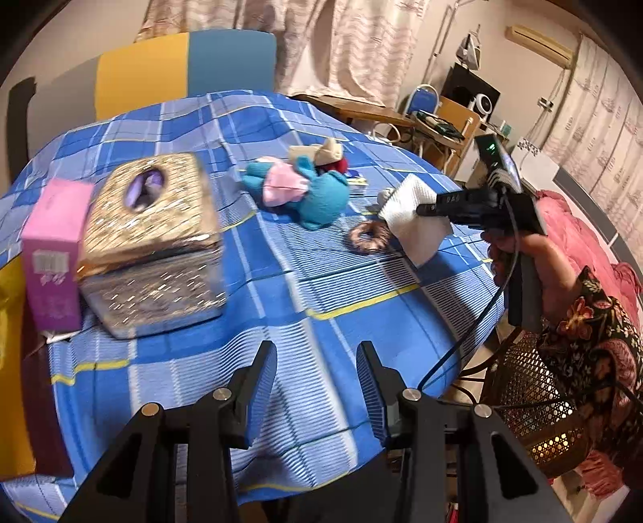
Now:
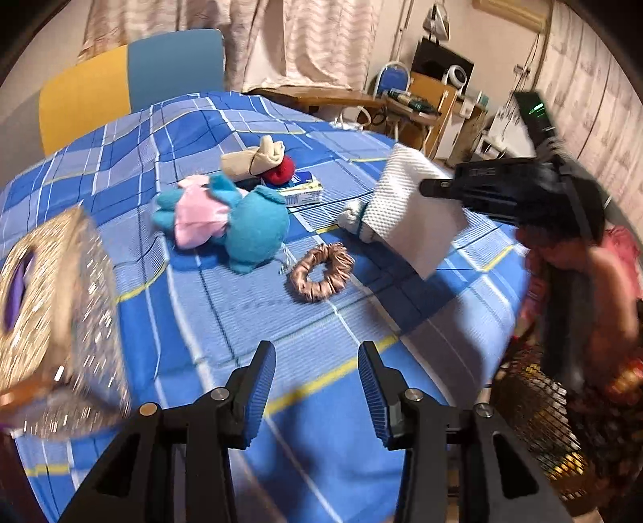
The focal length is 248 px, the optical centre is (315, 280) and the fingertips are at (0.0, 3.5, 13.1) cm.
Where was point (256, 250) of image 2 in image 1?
[326, 213]
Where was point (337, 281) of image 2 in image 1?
[380, 243]
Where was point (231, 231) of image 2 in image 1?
[310, 196]
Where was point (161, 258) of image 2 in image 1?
[249, 208]
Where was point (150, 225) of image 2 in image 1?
[235, 185]
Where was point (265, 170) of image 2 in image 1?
[326, 163]
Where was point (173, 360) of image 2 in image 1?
[265, 271]
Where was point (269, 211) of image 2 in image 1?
[338, 188]
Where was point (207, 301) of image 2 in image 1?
[285, 242]
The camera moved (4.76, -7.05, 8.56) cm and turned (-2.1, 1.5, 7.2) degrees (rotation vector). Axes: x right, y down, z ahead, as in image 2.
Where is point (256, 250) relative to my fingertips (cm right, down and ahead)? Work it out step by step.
Same point in image 1: (326, 213)
Lens distortion: small
Without the rotation = (326, 213) rotated by (2.1, -1.5, -7.2) degrees = (310, 203)
Shift in x = 310 - 256 = 54 px
Pixels from centre = 310 - 315 = -5 px
Depth = (focal length * move right - pixels from centre * move ahead) / shift = (248 * 4.76 - (-5) * 8.56) / 54 = (1180.48 - (-42.8)) / 54 = 1223.28 / 54 = 22.7 cm
Right of the camera ~ -5.6 cm
Down from the camera ~ -2.8 cm
Offset = (right, down, depth) - fingertips = (-5.6, -2.8, 22.7) - (0.0, 3.5, 13.1) = (-5.6, -6.3, 9.6) cm
Between the fingers? no
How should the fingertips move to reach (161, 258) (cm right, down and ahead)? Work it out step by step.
Same point in image 1: (249, 208)
Lens distortion: too large to triangulate
Depth by eye ~ 21.1 cm
Right of the camera ~ -15.3 cm
Down from the camera ~ -2.2 cm
Offset = (right, down, depth) - fingertips = (-15.3, -2.2, 21.1) - (0.0, 3.5, 13.1) = (-15.3, -5.7, 8.0) cm
Between the fingers? no
